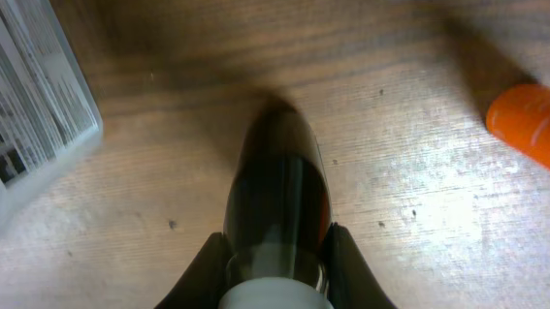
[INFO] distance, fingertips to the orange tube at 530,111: 0.12 m
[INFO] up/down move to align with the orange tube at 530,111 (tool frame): up 0.03 m
